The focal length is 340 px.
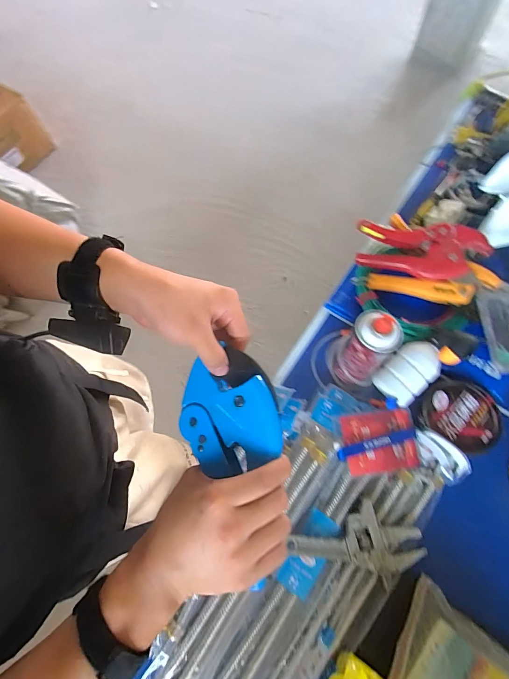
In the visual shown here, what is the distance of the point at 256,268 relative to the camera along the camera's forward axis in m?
1.63

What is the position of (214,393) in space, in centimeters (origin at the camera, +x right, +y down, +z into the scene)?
(-3.8, 5.2, 32.4)

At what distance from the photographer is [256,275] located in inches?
63.56

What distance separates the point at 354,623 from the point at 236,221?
1647mm

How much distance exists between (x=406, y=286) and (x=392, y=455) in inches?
11.67

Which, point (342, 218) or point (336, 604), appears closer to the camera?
point (336, 604)

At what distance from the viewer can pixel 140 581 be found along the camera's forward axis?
0.890 ft

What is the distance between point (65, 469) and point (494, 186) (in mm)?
846

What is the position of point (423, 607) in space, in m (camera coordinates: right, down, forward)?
(0.238, 0.377, 0.480)

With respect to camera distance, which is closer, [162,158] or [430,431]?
[430,431]

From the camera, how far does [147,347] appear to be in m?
1.55

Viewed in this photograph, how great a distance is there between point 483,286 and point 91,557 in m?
0.72

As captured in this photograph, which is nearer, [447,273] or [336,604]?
[336,604]

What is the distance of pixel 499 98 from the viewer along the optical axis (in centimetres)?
81.4

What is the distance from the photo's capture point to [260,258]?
1655mm

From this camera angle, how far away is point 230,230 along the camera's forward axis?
174.1cm

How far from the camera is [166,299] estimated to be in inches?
11.76

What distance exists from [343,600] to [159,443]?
0.36 m

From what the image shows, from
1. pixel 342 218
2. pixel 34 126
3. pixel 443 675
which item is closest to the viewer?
pixel 443 675

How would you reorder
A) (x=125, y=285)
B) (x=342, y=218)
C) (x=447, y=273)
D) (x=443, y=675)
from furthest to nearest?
(x=342, y=218) > (x=447, y=273) > (x=443, y=675) > (x=125, y=285)

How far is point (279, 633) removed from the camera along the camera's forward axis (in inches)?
18.26

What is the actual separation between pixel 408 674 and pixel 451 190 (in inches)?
33.95

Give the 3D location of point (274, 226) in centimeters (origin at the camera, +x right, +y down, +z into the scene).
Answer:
(10.1, -56.0, 169.6)
